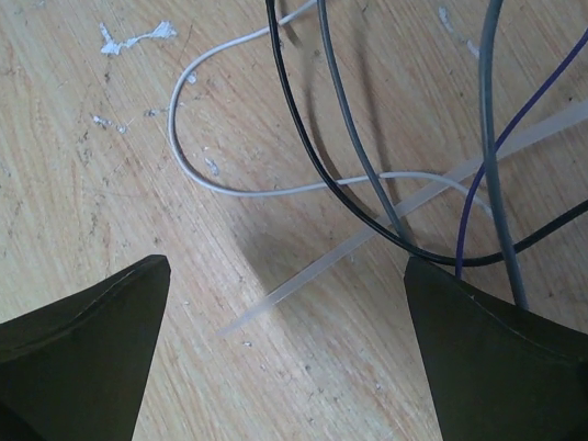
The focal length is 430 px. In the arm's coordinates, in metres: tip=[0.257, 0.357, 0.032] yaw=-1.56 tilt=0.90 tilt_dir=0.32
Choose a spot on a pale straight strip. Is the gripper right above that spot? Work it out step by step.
Pale straight strip: at (464, 169)
Going straight down, the gripper lands at: (306, 259)
Gap right in the image: about 0.058 m
Gap up in the image: about 0.034 m
Image right, in the arm's axes = (cos(yaw), sin(yaw)) = (cos(-1.56), sin(-1.56)) = (0.011, -1.000)
Image up, in the arm's axes = (-sin(yaw), cos(yaw)) = (1.000, 0.011)
Move = gap right * image right + gap up * image up = 0.058 * (0.011, -1.000) + 0.034 * (1.000, 0.011) = (0.035, -0.058) m
New position = tip + move = (0.257, 0.357) + (0.035, -0.058) = (0.292, 0.299) m
Length of the move = sqrt(0.035^2 + (-0.058)^2) = 0.068 m
Lined up (within 0.02 m)? 0.068 >= 0.02, so no
